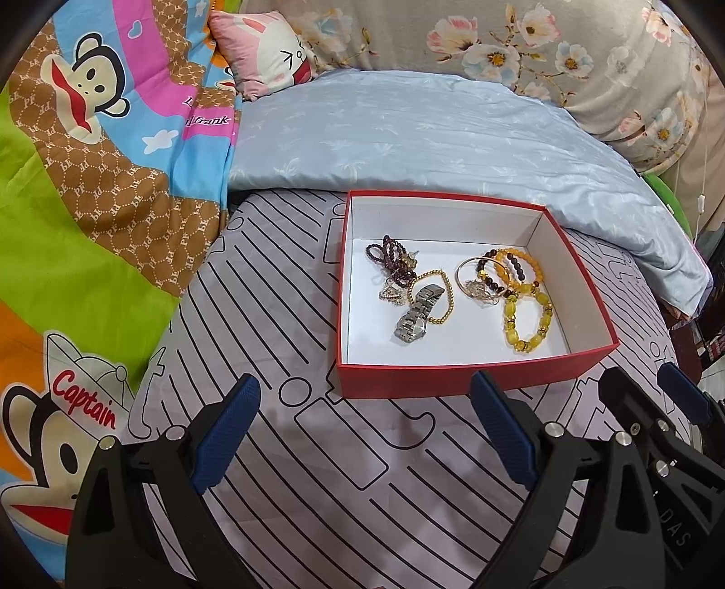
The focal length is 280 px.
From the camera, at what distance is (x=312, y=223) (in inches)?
12.78

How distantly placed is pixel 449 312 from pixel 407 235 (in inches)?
4.08

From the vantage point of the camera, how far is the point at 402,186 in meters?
0.336

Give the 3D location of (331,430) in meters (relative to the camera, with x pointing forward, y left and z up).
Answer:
(0.189, 0.024, -0.101)

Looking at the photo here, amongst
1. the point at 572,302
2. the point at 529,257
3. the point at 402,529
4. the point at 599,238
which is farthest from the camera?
the point at 599,238

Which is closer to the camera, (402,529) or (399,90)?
(402,529)

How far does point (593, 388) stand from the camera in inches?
7.71

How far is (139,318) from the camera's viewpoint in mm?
236

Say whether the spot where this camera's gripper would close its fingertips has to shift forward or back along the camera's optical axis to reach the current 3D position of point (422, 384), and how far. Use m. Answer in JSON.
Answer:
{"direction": "forward", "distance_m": 0.047}

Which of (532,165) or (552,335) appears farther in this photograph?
(532,165)

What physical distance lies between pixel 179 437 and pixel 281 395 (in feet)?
0.484

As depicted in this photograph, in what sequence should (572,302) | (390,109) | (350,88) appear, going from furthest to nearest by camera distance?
(350,88) > (390,109) > (572,302)

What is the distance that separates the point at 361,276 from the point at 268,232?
0.436ft

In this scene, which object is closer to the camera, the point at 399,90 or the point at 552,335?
the point at 552,335

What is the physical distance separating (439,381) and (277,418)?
0.404ft

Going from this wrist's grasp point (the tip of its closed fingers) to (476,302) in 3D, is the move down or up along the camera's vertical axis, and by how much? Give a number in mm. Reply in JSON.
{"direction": "up", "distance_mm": 27}

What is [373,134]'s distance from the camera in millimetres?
417

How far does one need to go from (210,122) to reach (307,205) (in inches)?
11.74

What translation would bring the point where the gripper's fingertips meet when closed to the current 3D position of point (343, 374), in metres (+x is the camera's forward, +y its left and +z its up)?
(0.031, 0.011, -0.013)

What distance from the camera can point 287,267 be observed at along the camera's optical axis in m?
0.283

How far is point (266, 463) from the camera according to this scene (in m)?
0.170

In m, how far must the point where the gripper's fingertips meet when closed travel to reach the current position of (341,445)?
0.092

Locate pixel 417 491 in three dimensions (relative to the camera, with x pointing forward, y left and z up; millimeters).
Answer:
(161, -39, -141)

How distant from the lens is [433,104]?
58.3 cm

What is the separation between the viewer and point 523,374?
0.171m

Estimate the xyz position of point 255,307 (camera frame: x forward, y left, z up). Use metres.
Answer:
(0.252, 0.102, -0.012)

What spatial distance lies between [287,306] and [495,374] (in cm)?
18.6
